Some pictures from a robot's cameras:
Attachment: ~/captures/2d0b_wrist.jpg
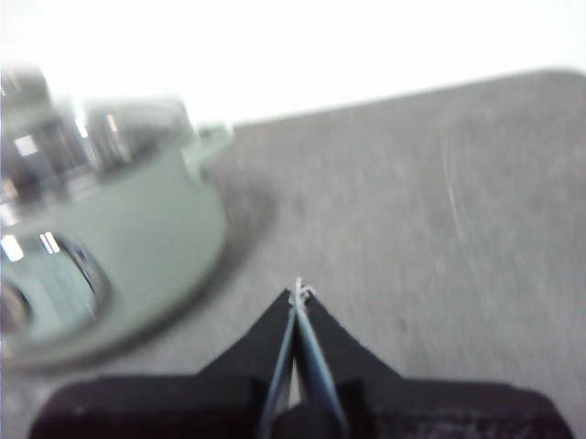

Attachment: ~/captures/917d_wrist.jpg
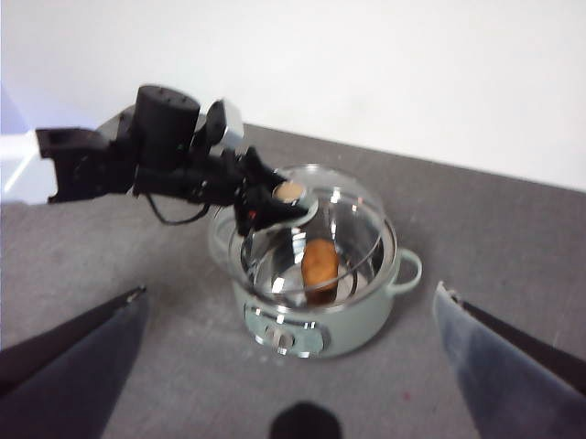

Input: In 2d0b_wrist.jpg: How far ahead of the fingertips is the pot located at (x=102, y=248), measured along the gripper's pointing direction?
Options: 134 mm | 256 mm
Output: 134 mm
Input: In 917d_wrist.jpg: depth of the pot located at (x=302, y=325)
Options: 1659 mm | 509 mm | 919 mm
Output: 509 mm
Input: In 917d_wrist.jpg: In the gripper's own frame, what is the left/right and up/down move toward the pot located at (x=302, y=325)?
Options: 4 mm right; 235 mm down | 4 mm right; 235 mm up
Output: 4 mm right; 235 mm down
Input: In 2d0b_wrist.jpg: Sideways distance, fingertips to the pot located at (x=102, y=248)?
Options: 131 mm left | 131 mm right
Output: 131 mm left
